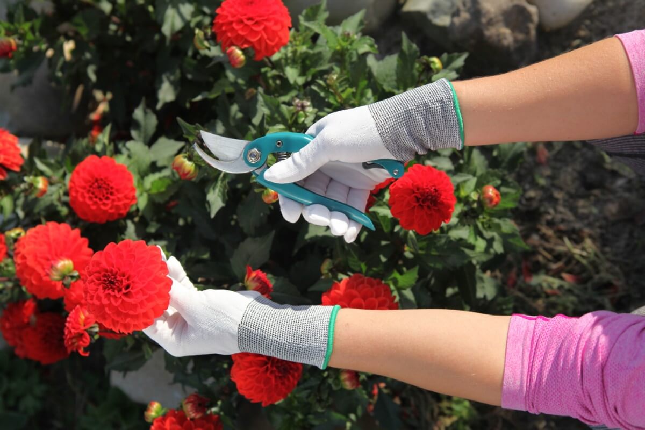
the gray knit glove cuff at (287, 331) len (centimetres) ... 8.8
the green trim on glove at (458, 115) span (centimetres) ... 6.4
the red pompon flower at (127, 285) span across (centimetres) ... 7.9
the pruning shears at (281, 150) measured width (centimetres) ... 5.9
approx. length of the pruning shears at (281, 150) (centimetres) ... 20.5
